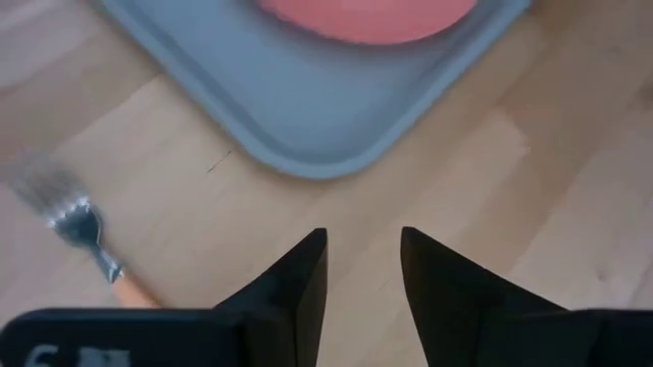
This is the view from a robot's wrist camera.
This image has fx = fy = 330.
The surface at (438,159) is more remote from the camera than the surface at (13,267) by 2.8 inches.
